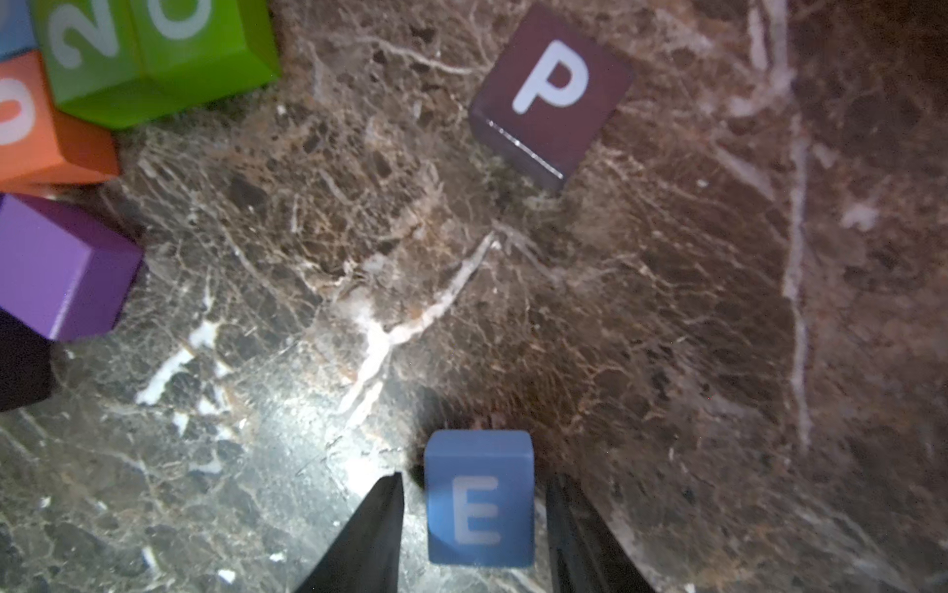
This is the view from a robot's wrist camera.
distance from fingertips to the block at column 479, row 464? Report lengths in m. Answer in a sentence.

The straight-line distance between the gripper tips and the block at column 479, row 464 is 0.014 metres.

